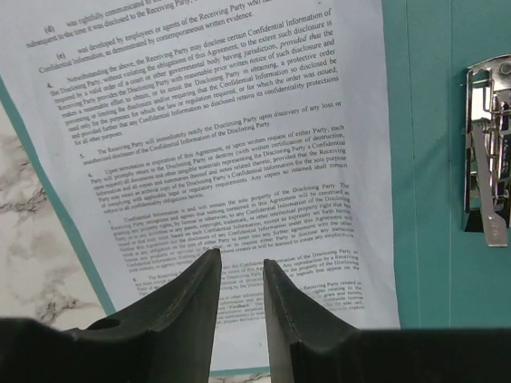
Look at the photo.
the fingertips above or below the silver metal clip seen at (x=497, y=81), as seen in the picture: below
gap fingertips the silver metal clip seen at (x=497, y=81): 6.5 inches
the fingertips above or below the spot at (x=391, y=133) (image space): below
